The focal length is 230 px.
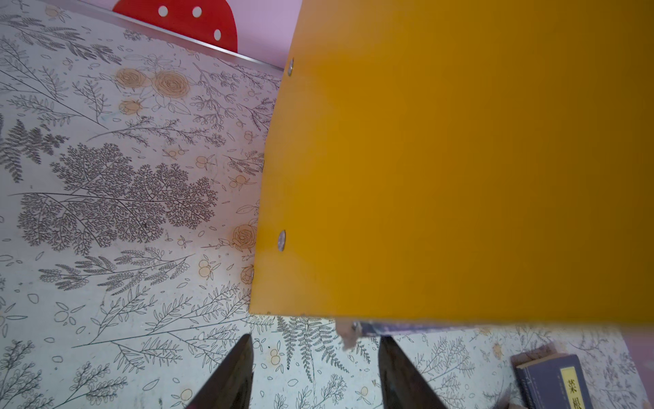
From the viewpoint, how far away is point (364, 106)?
0.213ft

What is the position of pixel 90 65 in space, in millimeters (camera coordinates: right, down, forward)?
(-254, -157, 255)

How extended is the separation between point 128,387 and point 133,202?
0.500 ft

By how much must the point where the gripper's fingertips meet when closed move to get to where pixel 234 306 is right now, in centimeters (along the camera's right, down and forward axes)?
(-8.3, 3.6, 13.8)

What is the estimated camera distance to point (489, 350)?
0.33 metres

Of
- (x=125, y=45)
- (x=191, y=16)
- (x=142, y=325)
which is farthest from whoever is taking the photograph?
(x=191, y=16)

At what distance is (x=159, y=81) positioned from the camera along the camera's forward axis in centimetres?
27.9

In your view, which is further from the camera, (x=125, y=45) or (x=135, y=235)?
(x=125, y=45)

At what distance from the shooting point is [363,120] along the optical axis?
0.06m

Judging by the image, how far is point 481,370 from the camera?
318 millimetres

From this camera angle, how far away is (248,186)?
277 millimetres

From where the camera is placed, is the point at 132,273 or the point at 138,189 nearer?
the point at 132,273

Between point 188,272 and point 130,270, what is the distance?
0.154 feet

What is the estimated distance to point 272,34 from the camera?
0.34m

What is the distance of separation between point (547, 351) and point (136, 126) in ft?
2.20

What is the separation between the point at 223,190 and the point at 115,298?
0.13 metres

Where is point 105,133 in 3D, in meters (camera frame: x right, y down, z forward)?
(-0.222, -0.081, 0.239)

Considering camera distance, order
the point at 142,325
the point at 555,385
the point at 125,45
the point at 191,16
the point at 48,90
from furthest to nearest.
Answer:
the point at 555,385
the point at 191,16
the point at 125,45
the point at 48,90
the point at 142,325

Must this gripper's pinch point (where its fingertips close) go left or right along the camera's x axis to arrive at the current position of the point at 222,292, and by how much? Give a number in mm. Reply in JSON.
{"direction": "left", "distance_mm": 95}

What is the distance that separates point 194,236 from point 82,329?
106 mm

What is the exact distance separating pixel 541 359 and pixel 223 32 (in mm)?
675

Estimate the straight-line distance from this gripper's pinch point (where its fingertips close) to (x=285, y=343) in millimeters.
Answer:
164

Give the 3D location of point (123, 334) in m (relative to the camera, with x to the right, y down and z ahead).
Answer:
(-0.166, 0.095, 0.194)

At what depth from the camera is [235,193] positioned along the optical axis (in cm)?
26.9

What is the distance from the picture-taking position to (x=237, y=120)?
0.30 metres

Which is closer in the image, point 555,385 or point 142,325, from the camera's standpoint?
point 142,325

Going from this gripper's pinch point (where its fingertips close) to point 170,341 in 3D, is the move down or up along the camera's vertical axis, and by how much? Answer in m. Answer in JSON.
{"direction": "down", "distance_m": 0.054}
